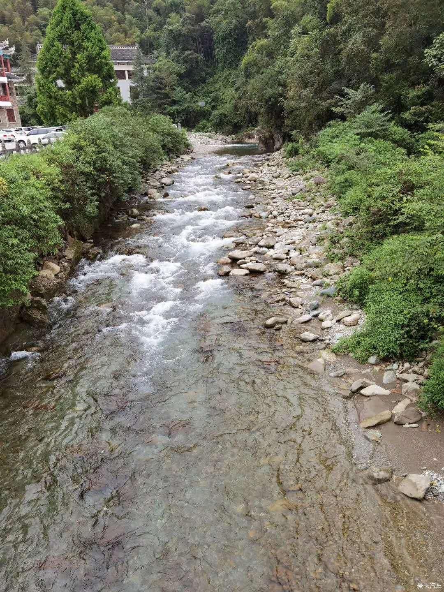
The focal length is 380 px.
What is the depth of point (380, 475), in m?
4.277
